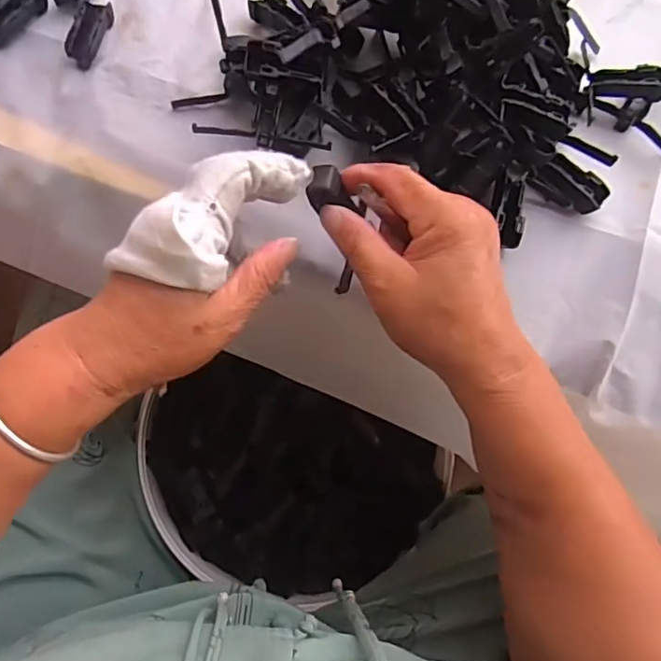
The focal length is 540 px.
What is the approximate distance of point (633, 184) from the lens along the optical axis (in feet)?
1.174

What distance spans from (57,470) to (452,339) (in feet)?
1.082

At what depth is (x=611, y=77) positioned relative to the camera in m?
0.359

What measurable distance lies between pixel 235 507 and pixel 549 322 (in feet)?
0.982

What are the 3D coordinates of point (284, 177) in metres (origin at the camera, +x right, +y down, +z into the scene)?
(-0.023, -0.075, 0.260)

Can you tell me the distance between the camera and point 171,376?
0.837 feet

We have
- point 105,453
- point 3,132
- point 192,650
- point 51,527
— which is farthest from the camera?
point 105,453

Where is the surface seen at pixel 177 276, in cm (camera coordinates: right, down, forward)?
(-6.6, -2.3, 22.8)

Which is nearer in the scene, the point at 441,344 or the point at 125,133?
the point at 441,344

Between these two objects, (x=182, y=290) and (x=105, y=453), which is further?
(x=105, y=453)

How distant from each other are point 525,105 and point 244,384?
0.299 meters

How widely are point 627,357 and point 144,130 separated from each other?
331 mm

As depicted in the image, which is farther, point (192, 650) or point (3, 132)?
point (3, 132)

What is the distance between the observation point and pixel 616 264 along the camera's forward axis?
0.339 meters

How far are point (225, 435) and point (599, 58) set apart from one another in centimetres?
40.5

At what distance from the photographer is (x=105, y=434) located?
0.447 m

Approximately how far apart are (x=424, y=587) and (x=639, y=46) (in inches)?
15.97

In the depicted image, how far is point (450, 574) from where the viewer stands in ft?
1.203

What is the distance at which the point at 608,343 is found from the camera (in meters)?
0.324

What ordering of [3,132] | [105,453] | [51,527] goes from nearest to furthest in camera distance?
[3,132]
[51,527]
[105,453]

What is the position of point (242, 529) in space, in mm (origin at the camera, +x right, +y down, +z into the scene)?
(-78, 174, 468)

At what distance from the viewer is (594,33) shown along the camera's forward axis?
0.392 metres

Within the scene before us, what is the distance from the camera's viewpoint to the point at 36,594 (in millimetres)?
375
